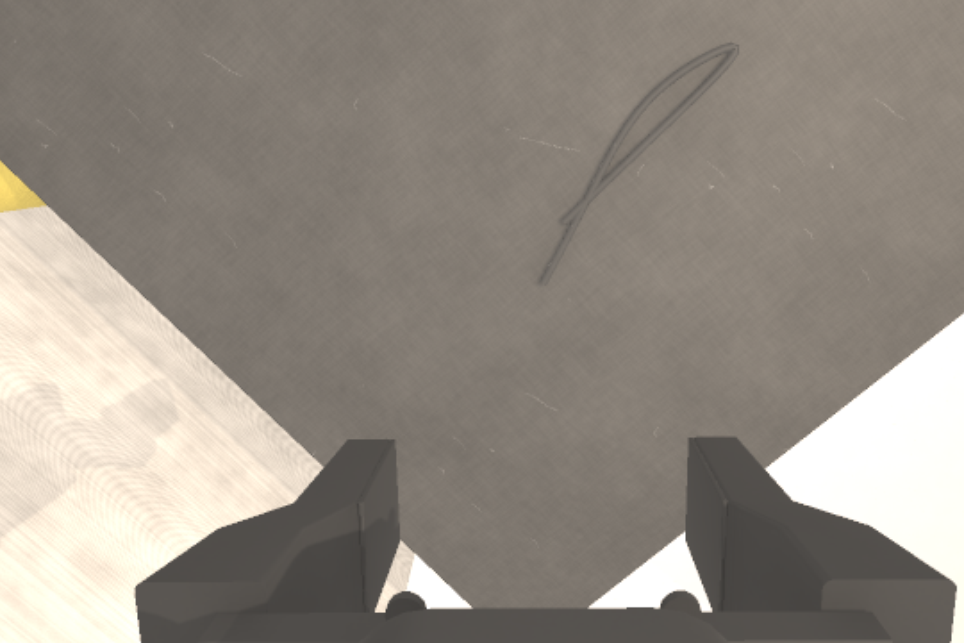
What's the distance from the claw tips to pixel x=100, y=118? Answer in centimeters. 41.7
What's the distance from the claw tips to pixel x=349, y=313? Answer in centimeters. 32.9
